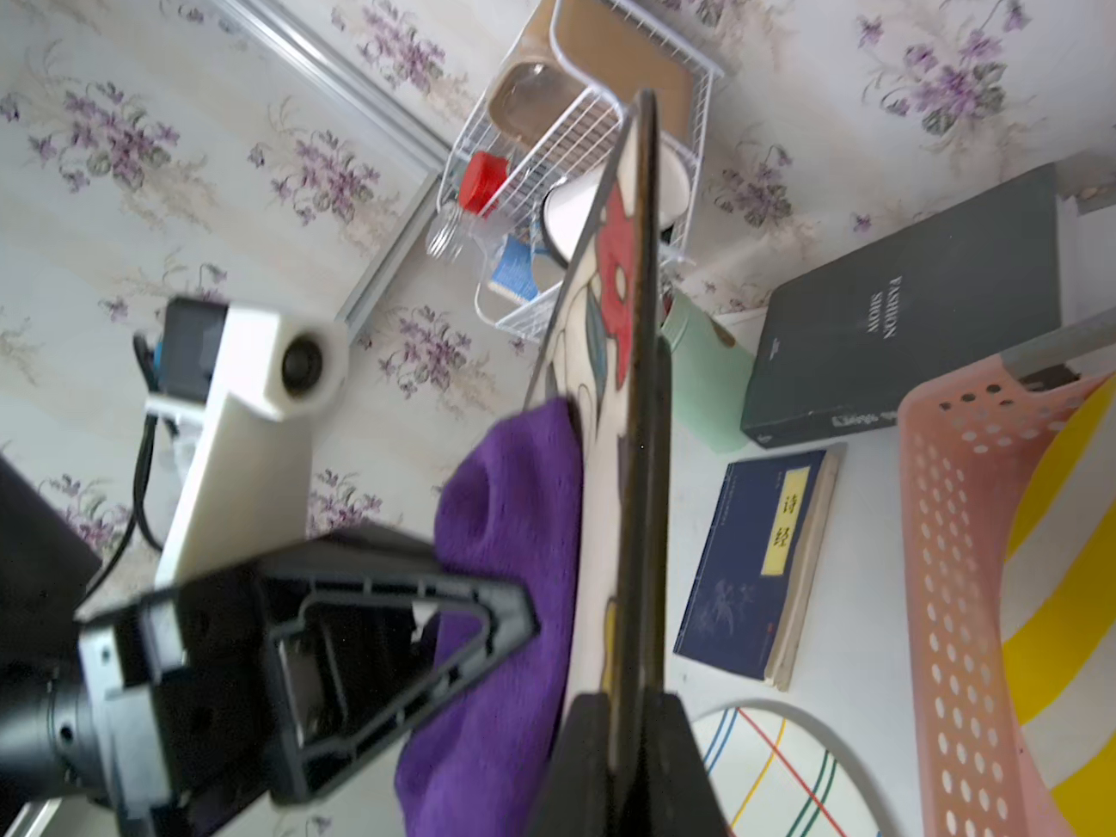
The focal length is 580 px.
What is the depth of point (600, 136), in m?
0.494
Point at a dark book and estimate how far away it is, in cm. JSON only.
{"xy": [949, 292], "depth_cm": 45.3}
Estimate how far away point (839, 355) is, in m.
0.516
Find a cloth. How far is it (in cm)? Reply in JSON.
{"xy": [508, 513], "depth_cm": 16.9}
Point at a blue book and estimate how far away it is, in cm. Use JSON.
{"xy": [755, 578], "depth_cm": 50.2}
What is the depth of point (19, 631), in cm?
18.3
